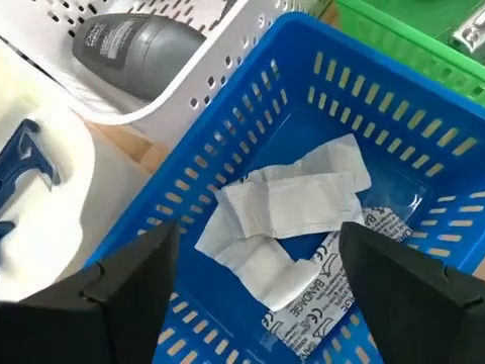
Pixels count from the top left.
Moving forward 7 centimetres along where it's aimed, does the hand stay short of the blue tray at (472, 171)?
no

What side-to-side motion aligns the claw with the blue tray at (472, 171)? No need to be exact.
Maybe 9 centimetres right.

